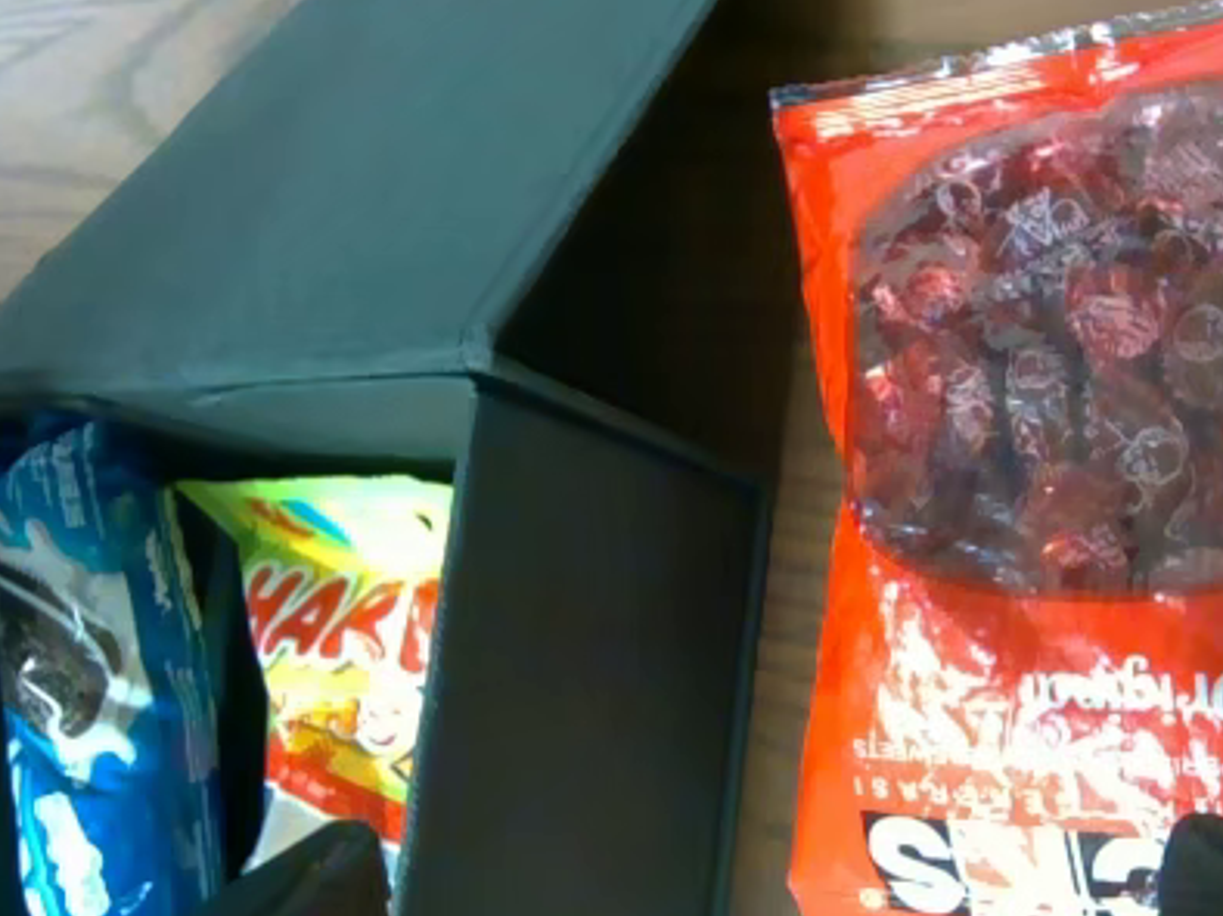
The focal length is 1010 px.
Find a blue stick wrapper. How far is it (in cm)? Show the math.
Location: (107, 700)
Opposite edges: (7, 718), (210, 689)
Span in the image = √((210 - 7)² + (718 - 689)²) = 205 px
Real span ≈ 4.6 cm
Depth = focal length × real span / span in the image = 1010 × 4.6 / 205 = 22.7 cm
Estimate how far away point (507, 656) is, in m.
0.155
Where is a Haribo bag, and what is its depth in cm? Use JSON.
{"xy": [1162, 622], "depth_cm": 13.8}
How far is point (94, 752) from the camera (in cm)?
22.7
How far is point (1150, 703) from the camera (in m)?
0.138
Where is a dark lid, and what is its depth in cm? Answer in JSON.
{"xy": [321, 240], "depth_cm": 19.3}
